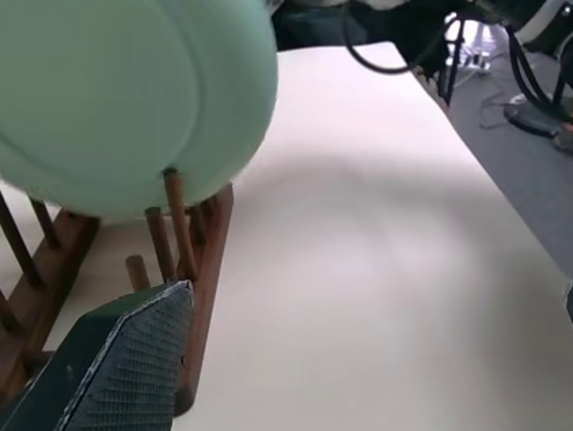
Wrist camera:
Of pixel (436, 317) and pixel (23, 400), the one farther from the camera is pixel (436, 317).
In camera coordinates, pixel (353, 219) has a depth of 40.7 cm.
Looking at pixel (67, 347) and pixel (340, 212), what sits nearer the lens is pixel (67, 347).
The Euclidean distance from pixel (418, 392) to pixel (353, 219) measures 16.5 cm.
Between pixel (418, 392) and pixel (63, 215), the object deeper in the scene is pixel (63, 215).
